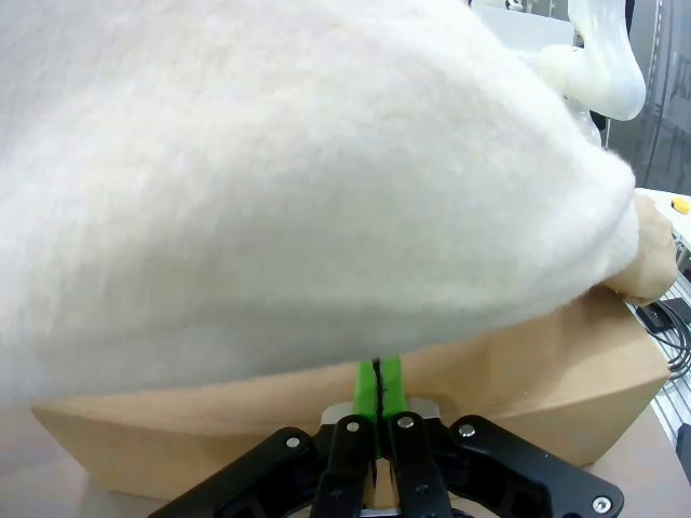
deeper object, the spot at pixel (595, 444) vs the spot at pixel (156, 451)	spot at pixel (595, 444)
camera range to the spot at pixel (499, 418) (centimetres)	15.4
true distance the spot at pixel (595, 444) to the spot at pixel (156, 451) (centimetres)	25.2
